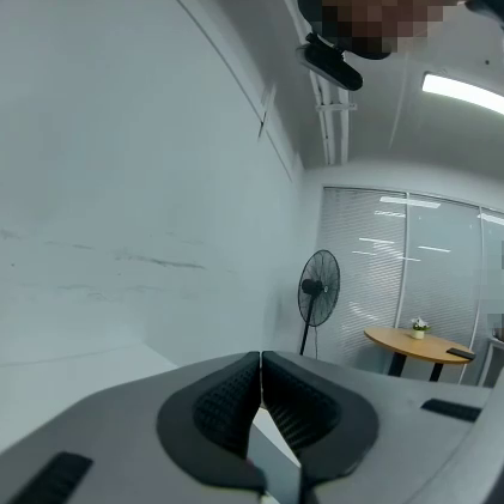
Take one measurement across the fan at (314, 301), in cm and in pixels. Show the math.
Physical size ≈ 40.0 cm
Edges: (298, 299), (334, 305)
Apparent size = sqrt((334 - 298)^2 + (305 - 299)^2) = 36 px
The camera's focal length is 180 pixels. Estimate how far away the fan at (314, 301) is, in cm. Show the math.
Depth = focal length * physical size / apparent size = 180 * 40.0 / 36 = 200.0 cm
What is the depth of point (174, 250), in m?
0.667
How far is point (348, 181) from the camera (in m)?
2.203
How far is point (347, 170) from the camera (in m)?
2.220
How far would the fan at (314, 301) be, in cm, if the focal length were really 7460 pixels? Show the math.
Depth = focal length * physical size / apparent size = 7460 * 40.0 / 36 = 8288.9 cm
